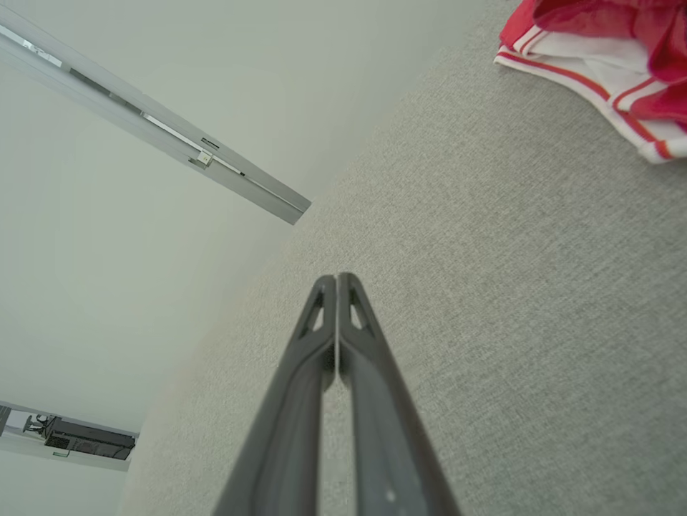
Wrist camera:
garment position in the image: (675, 43)
